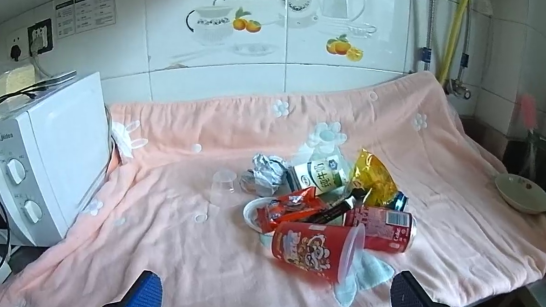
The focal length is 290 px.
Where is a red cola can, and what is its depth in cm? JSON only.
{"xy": [384, 228], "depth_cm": 39.6}
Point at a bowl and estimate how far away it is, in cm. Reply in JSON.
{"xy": [523, 193], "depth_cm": 55.6}
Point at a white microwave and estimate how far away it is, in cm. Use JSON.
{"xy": [37, 167], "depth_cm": 31.3}
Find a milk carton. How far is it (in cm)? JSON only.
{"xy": [316, 176], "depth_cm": 52.3}
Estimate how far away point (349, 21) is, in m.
0.590
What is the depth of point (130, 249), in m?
0.407
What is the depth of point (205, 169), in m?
0.629
